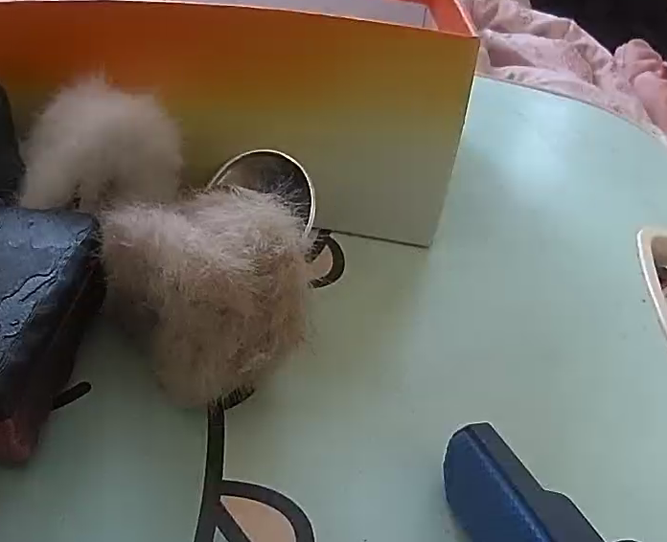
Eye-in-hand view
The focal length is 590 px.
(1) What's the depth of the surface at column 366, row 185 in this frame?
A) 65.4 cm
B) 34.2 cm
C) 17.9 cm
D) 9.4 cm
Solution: C)
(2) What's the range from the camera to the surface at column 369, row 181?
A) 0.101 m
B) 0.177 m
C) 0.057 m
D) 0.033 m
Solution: B)
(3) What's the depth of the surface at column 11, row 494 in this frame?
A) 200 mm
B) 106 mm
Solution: B)
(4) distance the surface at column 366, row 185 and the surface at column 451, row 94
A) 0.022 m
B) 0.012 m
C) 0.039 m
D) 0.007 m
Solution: C)
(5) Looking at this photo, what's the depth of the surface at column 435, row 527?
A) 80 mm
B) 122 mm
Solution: B)
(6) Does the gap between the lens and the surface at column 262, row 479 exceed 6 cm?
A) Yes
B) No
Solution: A)
